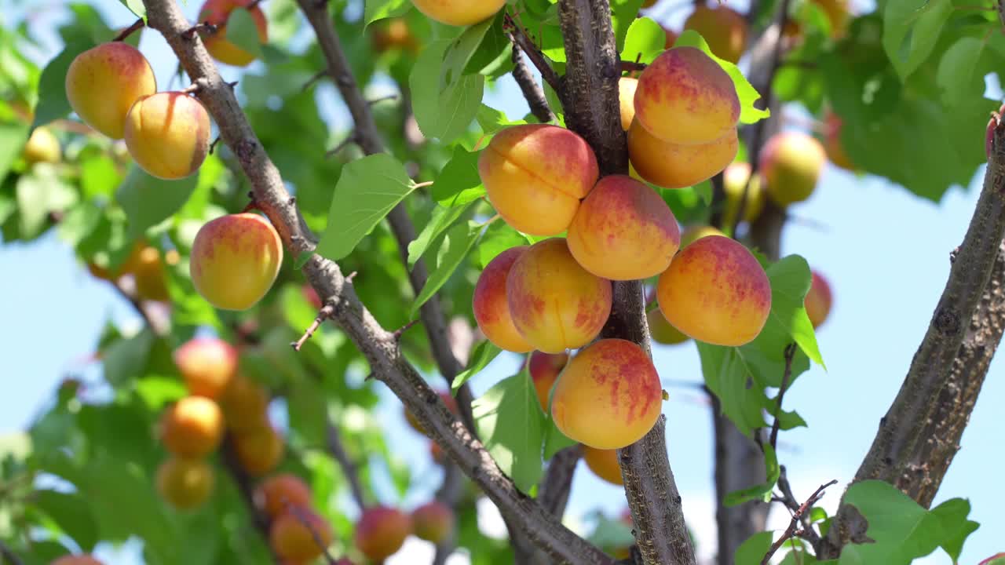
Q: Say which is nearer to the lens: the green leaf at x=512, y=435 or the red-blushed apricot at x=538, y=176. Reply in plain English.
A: It looks like the red-blushed apricot is nearer.
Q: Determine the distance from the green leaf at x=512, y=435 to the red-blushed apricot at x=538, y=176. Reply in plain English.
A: Roughly 18.3cm.
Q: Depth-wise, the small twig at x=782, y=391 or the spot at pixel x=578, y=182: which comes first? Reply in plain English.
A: Looks like the spot at pixel x=578, y=182.
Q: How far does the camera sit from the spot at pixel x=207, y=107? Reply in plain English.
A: Maybe 68.2cm.
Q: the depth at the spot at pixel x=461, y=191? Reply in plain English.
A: Maybe 62.9cm.
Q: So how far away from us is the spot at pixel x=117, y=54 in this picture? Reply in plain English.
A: Maybe 70.3cm.
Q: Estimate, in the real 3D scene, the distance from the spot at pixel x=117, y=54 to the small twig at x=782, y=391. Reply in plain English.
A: Around 33.5cm, point to point.
